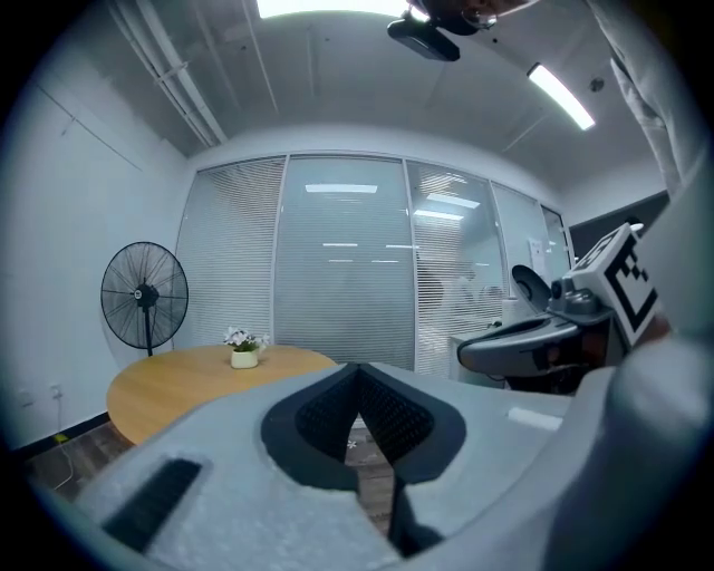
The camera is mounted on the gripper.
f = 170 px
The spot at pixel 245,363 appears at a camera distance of sixty-four centimetres.
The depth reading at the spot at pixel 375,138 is one hundred forty centimetres.
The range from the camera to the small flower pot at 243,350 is sixty-five centimetres.
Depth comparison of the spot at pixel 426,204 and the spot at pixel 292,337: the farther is the spot at pixel 426,204.
